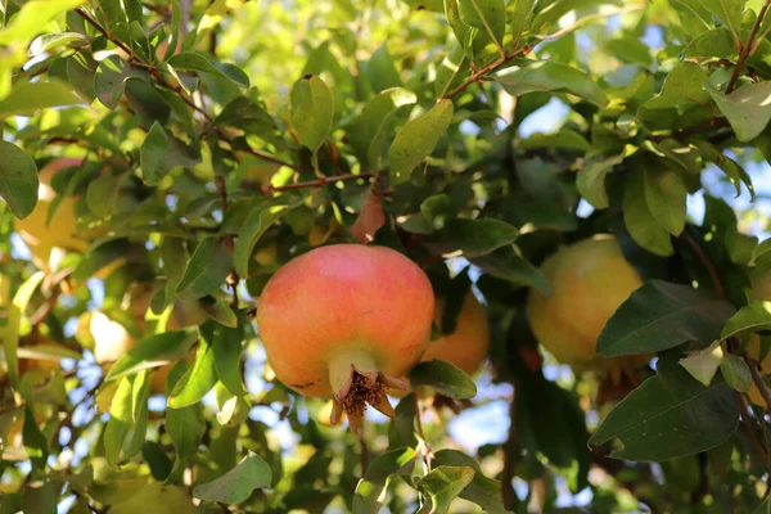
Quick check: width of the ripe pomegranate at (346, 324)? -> 3.3 in
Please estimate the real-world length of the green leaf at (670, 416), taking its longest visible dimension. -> 2.7 in
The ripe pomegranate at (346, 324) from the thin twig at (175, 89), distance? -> 6.0 in
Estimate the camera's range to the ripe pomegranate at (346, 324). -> 22.2 in
